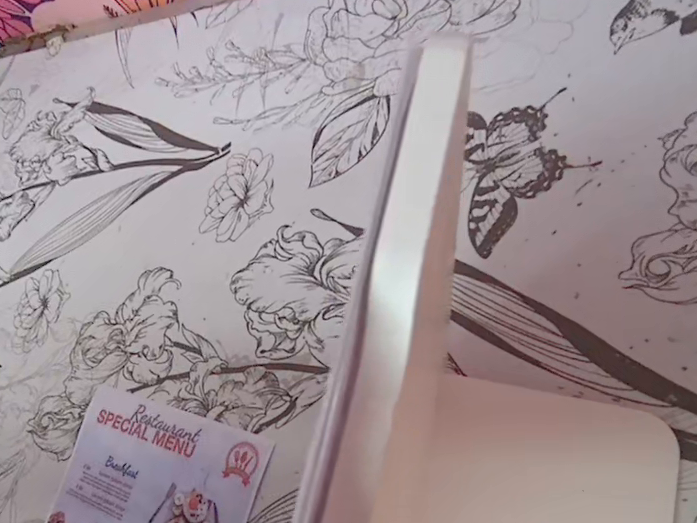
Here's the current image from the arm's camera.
how far away is pixel <245, 63> from the camera in this shot
Answer in metres. Format: JSON
Answer:
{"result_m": 0.505}
what is distance of the holder at pixel <412, 258> to the camera
Answer in metres. Format: JSON
Answer:
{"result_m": 0.118}
Pixel <85, 319> is how far from the camera? Answer in metres. Format: JSON
Answer:
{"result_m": 0.452}
Could you estimate how far pixel <654, 237> is from the camera? Answer in metres. Format: JSON
Answer:
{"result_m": 0.336}
Work out how far pixel <555, 165> is from the camera's viewpoint. Answer in metres. Format: JSON
Answer:
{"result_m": 0.373}
I want to know how far pixel <535, 231> is from the camera. Answer in metres. Format: JSON
Answer:
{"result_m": 0.359}
